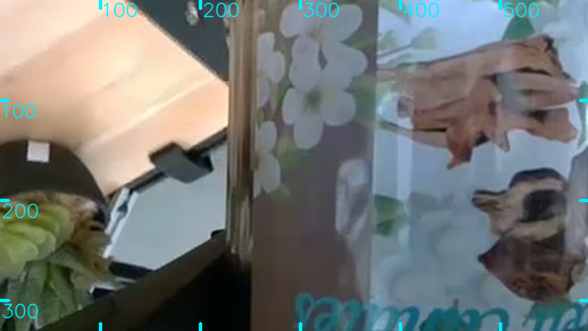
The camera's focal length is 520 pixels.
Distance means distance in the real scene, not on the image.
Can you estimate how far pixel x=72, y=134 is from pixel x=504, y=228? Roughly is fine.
I get 39 centimeters.
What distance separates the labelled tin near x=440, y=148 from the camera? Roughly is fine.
The labelled tin near x=440, y=148 sits about 7 centimeters away.
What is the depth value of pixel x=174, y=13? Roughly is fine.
The depth is 16 centimeters.
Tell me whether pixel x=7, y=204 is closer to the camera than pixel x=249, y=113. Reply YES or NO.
NO.
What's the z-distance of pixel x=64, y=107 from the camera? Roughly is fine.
That's 38 centimeters.
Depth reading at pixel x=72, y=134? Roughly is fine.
41 centimeters.
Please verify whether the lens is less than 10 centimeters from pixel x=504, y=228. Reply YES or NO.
YES.
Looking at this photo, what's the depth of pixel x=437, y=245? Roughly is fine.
7 centimeters from the camera.
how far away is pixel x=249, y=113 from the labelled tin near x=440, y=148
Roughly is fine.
Straight line: 3 centimeters.
